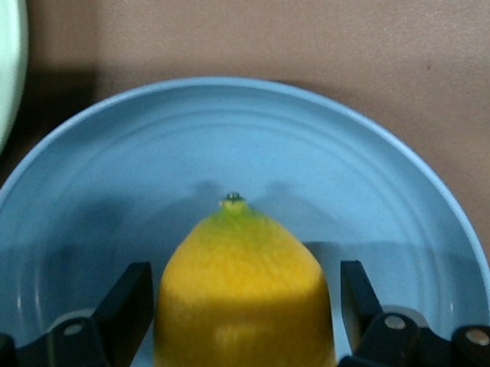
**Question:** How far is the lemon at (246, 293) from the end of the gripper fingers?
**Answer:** 0.047 m

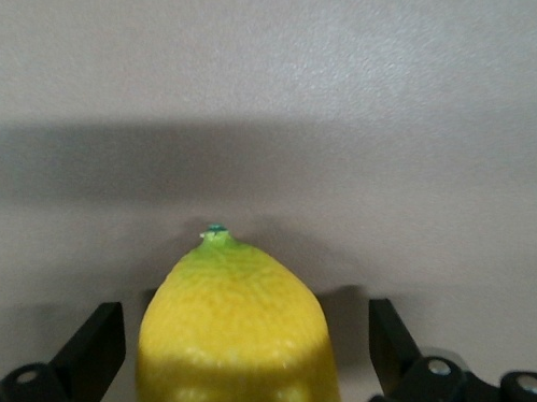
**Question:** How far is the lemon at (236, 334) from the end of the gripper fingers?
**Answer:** 0.058 m

